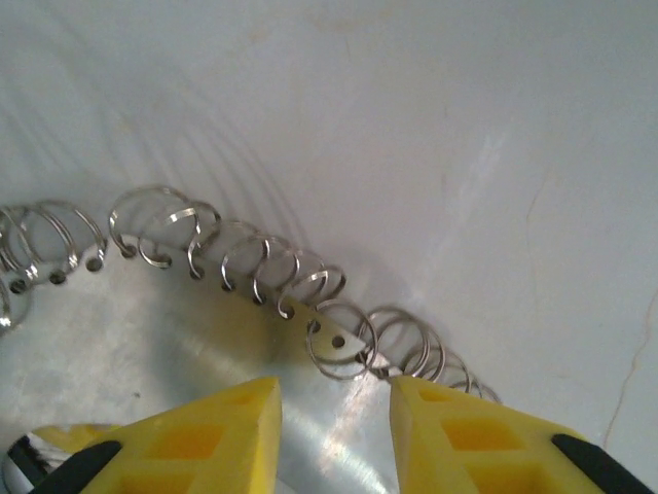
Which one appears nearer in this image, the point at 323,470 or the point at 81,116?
the point at 81,116

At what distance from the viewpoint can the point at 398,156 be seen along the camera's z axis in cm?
13.0

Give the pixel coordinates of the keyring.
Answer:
(255,276)

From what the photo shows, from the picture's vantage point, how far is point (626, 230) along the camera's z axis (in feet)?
0.495

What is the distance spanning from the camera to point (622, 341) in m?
0.156

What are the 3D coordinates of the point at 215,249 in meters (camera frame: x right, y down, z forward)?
(-0.034, 0.001, 0.121)

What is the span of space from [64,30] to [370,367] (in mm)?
133

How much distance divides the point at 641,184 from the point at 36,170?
201 mm

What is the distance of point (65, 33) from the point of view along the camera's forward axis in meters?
0.107

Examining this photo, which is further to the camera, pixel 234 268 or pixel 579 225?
pixel 579 225

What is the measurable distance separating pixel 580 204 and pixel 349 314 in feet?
0.307

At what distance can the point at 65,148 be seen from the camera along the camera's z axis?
0.361ft

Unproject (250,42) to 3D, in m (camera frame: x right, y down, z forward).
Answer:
(-0.023, -0.059, 0.117)

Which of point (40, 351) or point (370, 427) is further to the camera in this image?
point (370, 427)

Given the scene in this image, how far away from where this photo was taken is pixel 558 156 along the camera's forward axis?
5.58 inches

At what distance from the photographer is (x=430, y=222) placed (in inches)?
5.28

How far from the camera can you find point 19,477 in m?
0.114

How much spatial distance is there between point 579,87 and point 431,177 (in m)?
0.064
